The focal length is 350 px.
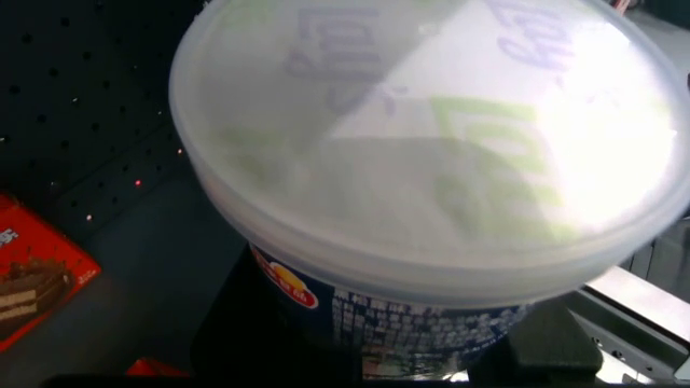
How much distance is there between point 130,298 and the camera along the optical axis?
0.934 feet

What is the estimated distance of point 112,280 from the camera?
288 millimetres

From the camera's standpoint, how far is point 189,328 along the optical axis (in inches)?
11.21

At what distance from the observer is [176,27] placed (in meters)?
0.291

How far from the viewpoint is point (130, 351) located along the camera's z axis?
0.269 meters
